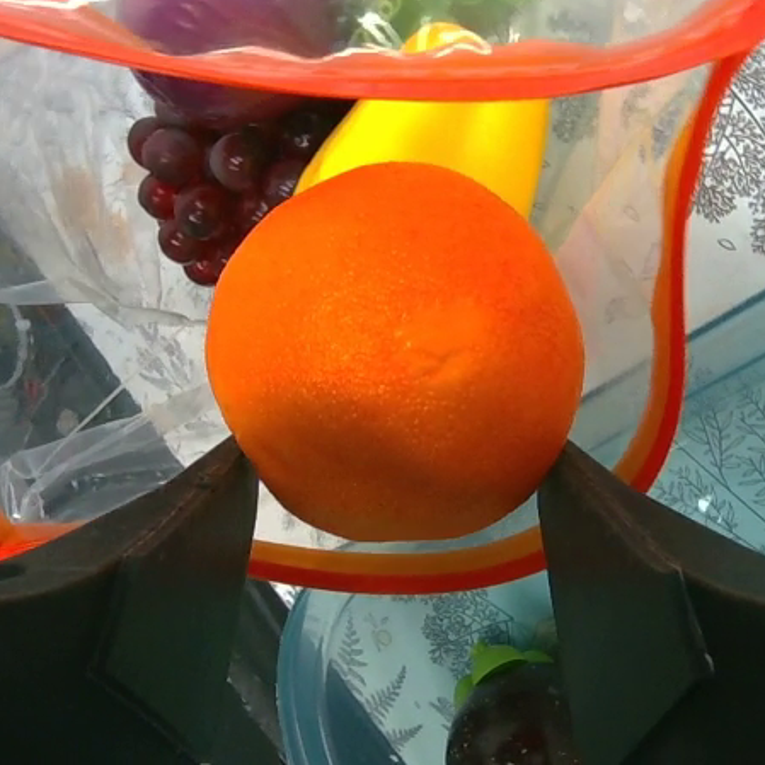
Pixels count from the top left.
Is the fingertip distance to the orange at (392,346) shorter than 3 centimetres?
no
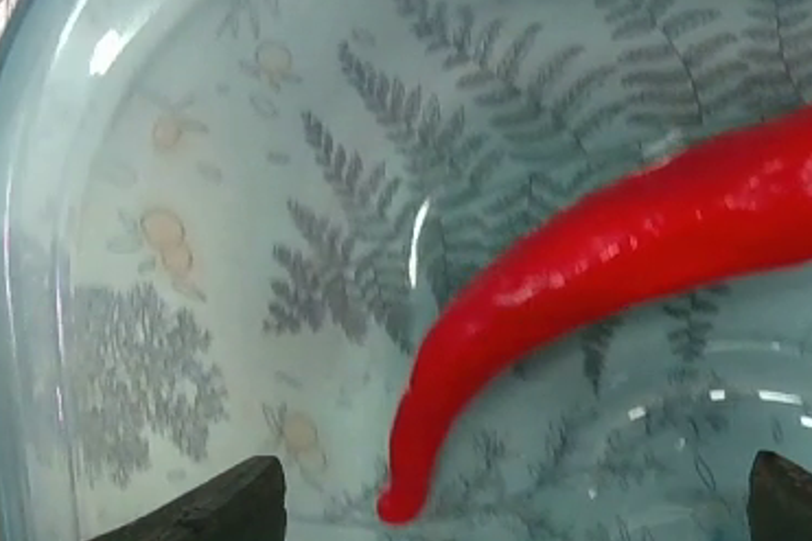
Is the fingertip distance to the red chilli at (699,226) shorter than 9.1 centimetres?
yes
